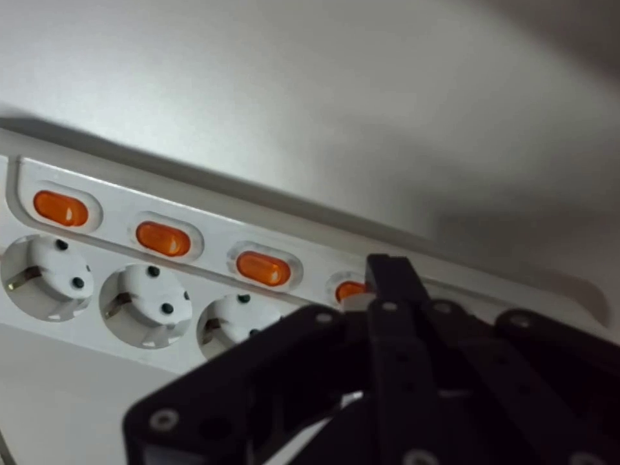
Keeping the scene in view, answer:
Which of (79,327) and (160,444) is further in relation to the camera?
(79,327)

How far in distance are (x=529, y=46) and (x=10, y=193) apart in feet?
0.712

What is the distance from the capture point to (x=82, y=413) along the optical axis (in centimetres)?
26.5

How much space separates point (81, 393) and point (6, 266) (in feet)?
0.322

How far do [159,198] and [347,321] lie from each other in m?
0.099

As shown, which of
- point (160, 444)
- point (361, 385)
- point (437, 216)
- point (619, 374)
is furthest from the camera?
point (437, 216)

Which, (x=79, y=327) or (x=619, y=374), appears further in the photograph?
(x=79, y=327)

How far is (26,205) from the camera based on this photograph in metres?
0.189

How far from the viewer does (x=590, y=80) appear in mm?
198

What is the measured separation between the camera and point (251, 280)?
194 mm

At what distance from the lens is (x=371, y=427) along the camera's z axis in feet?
0.282

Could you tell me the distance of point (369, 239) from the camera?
21.6 centimetres

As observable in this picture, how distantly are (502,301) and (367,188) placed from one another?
0.246 feet

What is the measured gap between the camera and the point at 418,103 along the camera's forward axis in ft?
0.670

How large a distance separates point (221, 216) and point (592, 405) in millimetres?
136

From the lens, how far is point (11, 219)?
0.188m

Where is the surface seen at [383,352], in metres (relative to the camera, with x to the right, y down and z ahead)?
(0.016, 0.025, 0.100)

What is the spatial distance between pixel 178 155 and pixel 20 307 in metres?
0.094

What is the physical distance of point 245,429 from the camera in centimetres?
8.7

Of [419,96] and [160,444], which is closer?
[160,444]

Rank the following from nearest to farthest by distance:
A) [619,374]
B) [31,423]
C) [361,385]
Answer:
[619,374], [361,385], [31,423]

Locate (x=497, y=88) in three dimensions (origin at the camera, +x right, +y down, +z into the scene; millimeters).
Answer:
(79, -61, 201)

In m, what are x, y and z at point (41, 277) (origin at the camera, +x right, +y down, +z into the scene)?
(-0.122, 0.020, 0.214)
